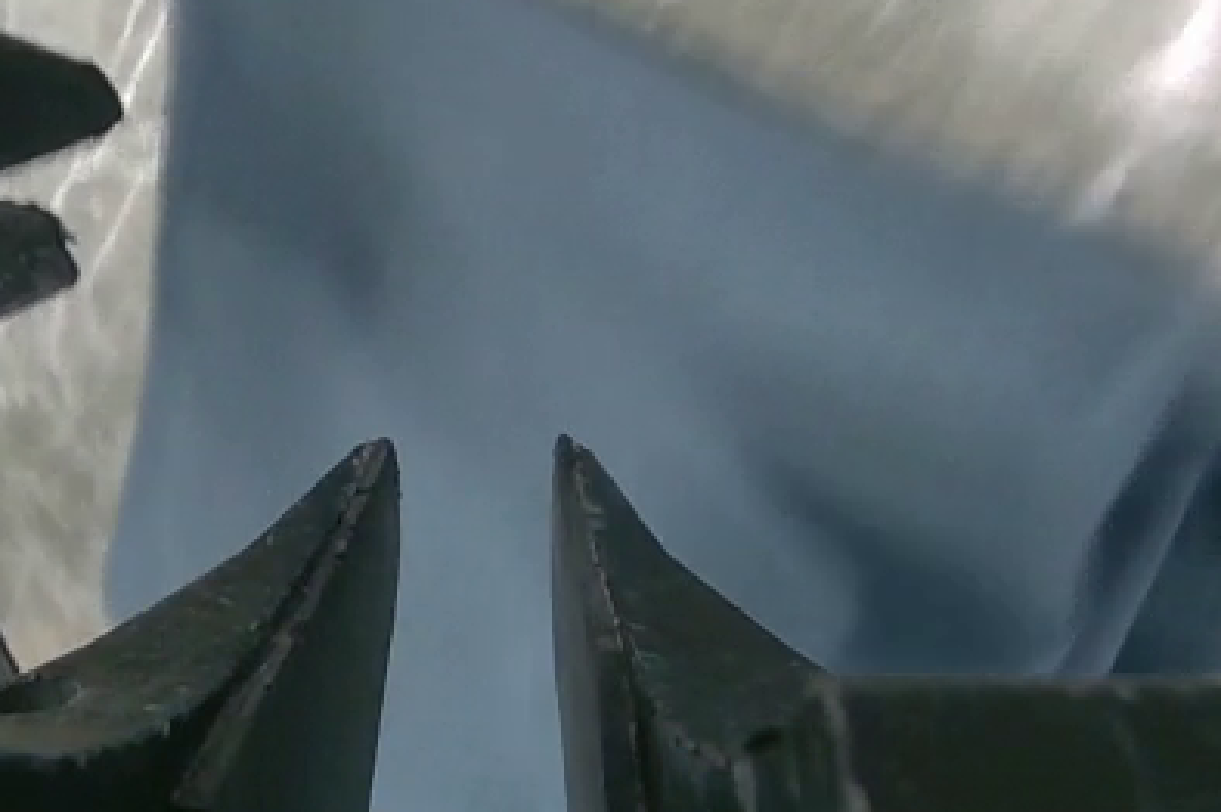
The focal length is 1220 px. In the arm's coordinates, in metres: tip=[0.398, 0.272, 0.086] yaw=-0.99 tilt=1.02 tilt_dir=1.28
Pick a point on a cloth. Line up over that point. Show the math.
Cloth: pixel (940, 426)
Where the gripper would land: (789, 389)
Error right in the image ≈ 0.026 m
Error up in the image ≈ -0.001 m
Image right, in the arm's axes = (cos(yaw), sin(yaw)) = (cos(-0.99), sin(-0.99)) = (0.549, -0.836)
Image up, in the arm's axes = (-sin(yaw), cos(yaw)) = (0.836, 0.549)
Move = error right · image right + error up · image up = 0.026 · (0.549, -0.836) + (-0.001) · (0.836, 0.549) = (0.013, -0.022) m
Goal = tip + move = (0.398, 0.272) + (0.013, -0.022) = (0.411, 0.250) m
Length of the move = √(0.013² + (-0.022)²) = 0.026 m
Lined up before the move (within 0.02 m)? 0.026 ≥ 0.02, so no
